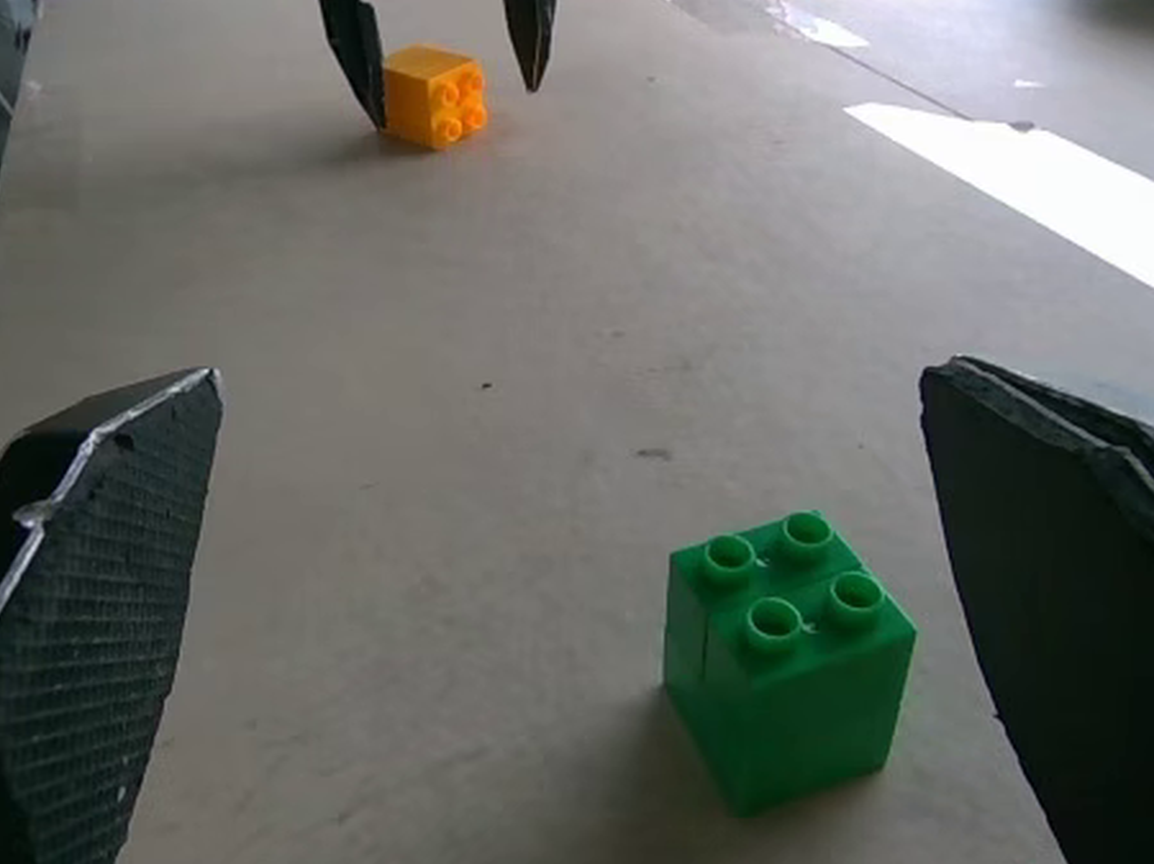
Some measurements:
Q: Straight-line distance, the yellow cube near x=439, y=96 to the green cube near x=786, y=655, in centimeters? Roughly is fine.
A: 29
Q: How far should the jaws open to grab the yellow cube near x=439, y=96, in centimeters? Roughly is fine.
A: 4
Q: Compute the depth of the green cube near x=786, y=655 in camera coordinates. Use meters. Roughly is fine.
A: 0.16
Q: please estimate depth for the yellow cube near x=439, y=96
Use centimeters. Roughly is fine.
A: 41
